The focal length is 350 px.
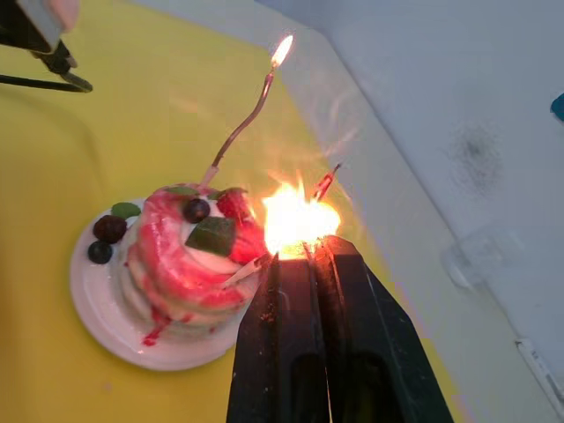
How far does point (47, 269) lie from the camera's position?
20.2 centimetres

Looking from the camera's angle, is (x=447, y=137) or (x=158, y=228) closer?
(x=158, y=228)

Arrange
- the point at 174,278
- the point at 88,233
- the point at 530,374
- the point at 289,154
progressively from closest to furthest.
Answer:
the point at 174,278 → the point at 88,233 → the point at 289,154 → the point at 530,374

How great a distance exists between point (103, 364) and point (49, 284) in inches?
2.20

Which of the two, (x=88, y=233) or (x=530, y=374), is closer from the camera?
(x=88, y=233)

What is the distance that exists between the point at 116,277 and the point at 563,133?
642 mm

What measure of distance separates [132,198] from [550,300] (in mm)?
630

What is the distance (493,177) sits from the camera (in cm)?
59.9

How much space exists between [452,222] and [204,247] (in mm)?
599

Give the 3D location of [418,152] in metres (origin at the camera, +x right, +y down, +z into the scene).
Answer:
(0.281, -0.119, 0.704)

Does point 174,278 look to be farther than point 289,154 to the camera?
No

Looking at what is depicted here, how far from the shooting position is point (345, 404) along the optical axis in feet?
0.21

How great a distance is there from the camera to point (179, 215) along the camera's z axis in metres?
0.19

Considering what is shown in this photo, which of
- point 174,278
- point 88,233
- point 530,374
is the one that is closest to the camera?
point 174,278

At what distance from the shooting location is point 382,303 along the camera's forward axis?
6.8 centimetres

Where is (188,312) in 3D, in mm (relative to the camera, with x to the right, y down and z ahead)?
(-48, 53, 180)

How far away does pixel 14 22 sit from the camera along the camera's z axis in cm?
13.6

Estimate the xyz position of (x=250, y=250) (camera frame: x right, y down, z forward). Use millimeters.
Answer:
(-16, 22, 189)

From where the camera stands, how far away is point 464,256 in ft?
1.77

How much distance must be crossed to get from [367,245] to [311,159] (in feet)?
0.44

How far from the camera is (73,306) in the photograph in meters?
0.20

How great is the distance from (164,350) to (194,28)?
16.84 inches

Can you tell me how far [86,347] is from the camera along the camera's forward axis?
0.633 ft
